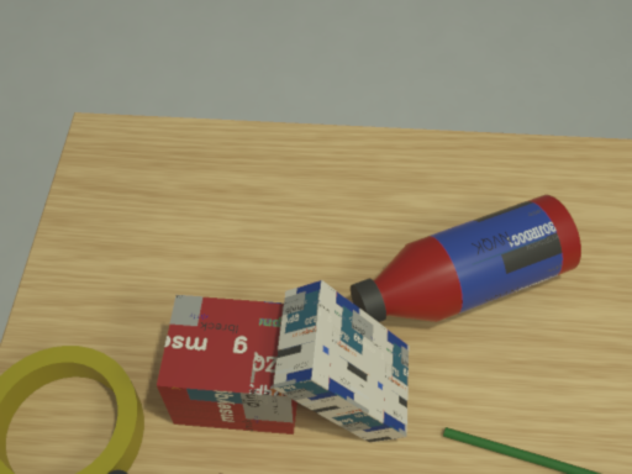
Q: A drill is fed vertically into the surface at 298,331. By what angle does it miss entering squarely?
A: 37°
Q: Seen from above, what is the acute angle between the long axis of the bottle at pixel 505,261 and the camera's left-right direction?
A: 22°
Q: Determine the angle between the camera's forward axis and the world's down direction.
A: 34°
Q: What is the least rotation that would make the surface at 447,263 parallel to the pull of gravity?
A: 76°
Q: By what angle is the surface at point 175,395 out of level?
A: 90°
